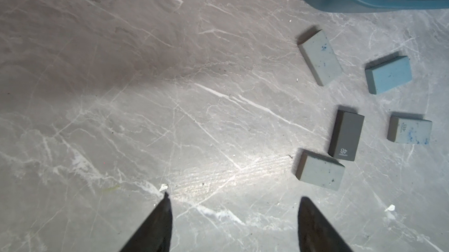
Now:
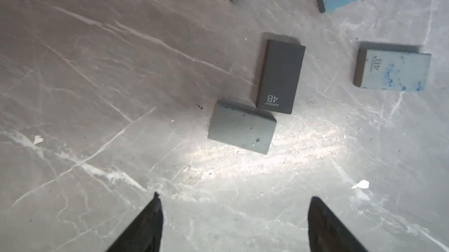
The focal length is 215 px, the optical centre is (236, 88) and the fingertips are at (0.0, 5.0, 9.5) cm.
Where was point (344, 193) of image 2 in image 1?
[380, 215]
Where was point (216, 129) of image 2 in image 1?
[306, 173]
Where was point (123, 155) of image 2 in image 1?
[230, 197]
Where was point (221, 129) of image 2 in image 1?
[309, 173]
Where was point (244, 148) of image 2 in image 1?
[322, 186]
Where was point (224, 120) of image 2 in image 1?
[312, 167]
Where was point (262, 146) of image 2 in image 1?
[335, 185]
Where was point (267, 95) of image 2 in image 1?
[340, 148]
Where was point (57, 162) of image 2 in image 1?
[177, 205]
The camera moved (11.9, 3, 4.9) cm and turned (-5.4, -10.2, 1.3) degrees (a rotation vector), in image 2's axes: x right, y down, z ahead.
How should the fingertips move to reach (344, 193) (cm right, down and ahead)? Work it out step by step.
Match in image 1: (380, 215)
Lens distortion: small
Corrected for the turn = (380, 215) rotated by (5.4, 10.2, -1.3) degrees = (436, 201)
Parallax in x = 436 - 344 = 92 px
Pixels from centre = 436 - 236 = 200 px
Depth = (focal length * move right - pixels from centre * move ahead) / parallax = (215 * 11.9 - 200 * 4.9) / 92 = (2558.5 - 980) / 92 = 1578.5 / 92 = 17.2 cm
Right of the camera: about 8.6 cm
Down from the camera: about 7.9 cm
From the fingertips = (right, down, depth) - fingertips = (8.6, 7.9, 17.2) - (0.0, 5.0, 9.5) = (8.6, 2.9, 7.7) cm
If I closed now, would that point be between the fingertips? no
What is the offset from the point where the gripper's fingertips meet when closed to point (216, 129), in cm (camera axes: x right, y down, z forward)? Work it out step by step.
Match in image 1: (306, 173)
Lens distortion: small
Corrected for the turn = (306, 173) rotated by (5.4, 10.2, -1.3) degrees = (350, 154)
Parallax in x = 350 - 216 = 134 px
Pixels from centre = 350 - 236 = 114 px
Depth = (focal length * move right - pixels from centre * move ahead) / parallax = (215 * 11.9 - 114 * 4.9) / 134 = (2558.5 - 558.6) / 134 = 1999.9 / 134 = 14.9 cm
Right of the camera = (x - centre x) * depth / focal length = (216 - 236) * 14.9 / 215 = -1.4 cm
Down from the camera = (y - centre y) * depth / focal length = (129 - 88) * 14.9 / 215 = 2.8 cm
From the fingertips = (right, down, depth) - fingertips = (-1.4, 2.8, 14.9) - (0.0, 5.0, 9.5) = (-1.4, -2.2, 5.4) cm
If I closed now, would that point be between the fingertips? no
